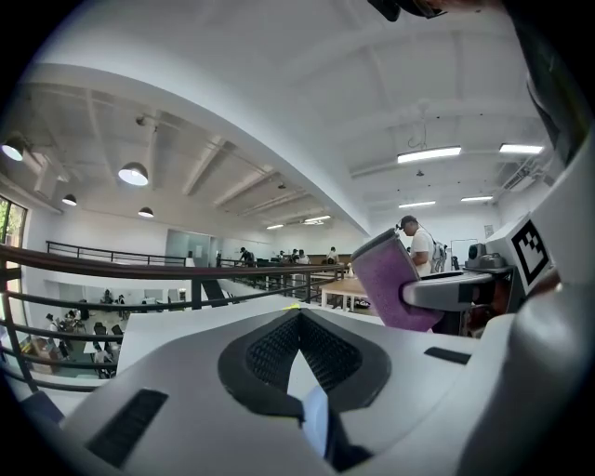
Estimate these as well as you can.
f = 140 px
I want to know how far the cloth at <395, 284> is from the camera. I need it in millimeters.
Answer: Roughly 139 millimeters.
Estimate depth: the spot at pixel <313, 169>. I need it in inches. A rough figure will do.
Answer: The camera is 80 inches from the spot at pixel <313, 169>.
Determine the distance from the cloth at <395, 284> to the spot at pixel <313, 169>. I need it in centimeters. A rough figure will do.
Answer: Close to 220 centimeters.
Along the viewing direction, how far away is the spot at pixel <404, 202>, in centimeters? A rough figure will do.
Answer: It's roughly 473 centimeters from the lens.
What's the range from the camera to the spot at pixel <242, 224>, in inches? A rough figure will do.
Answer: Its depth is about 262 inches.
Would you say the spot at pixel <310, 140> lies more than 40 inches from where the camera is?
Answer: yes
